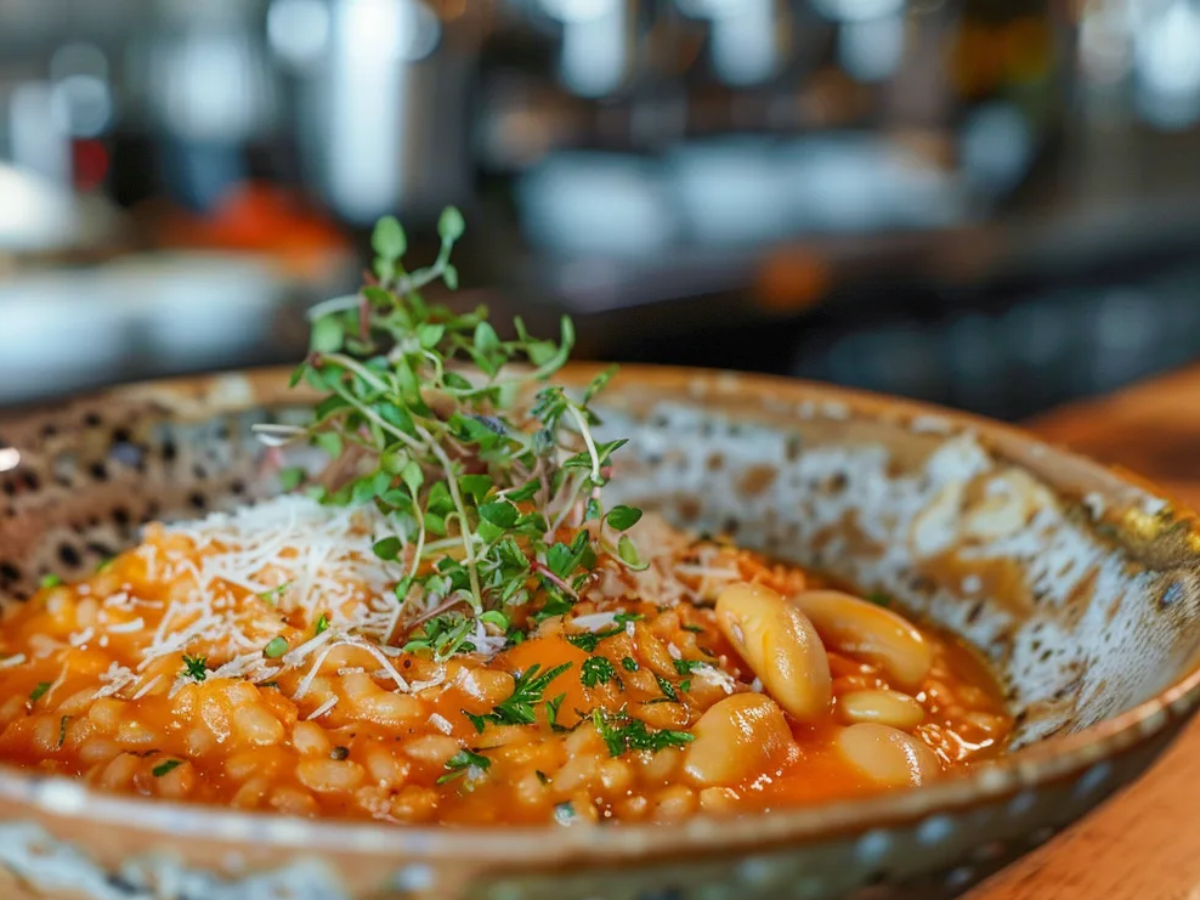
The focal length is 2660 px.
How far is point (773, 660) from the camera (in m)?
0.391
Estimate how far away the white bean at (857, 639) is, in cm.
41.1
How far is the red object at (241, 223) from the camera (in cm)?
113.3
